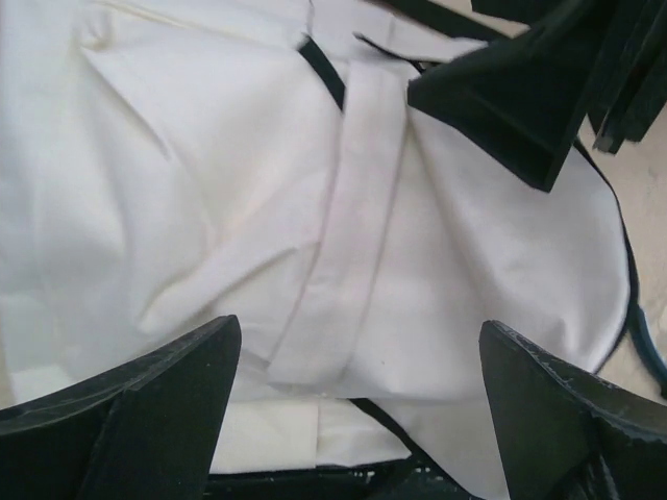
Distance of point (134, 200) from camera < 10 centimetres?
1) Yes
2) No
2)
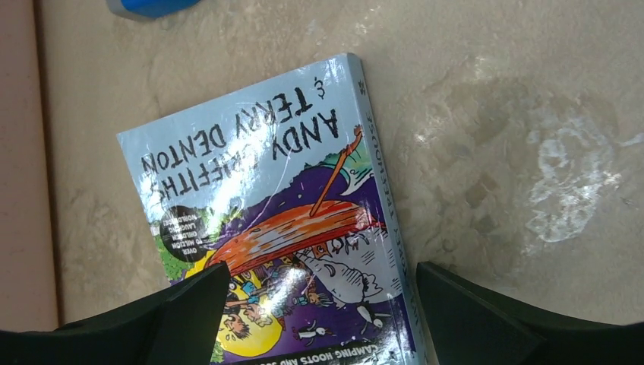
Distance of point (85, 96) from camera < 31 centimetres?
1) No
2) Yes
2)
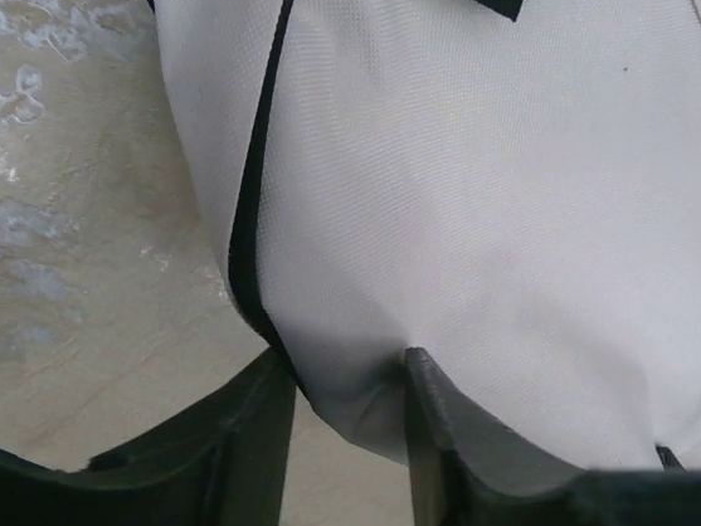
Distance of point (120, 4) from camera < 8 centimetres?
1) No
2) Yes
1)
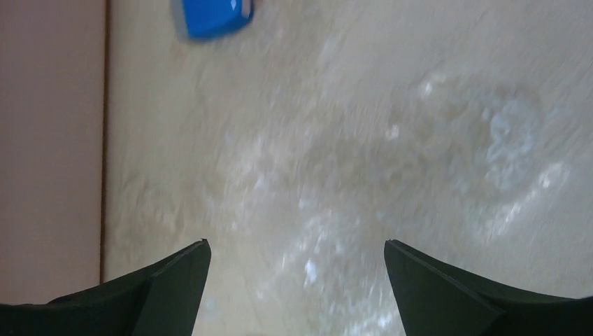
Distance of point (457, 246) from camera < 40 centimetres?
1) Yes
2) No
1)
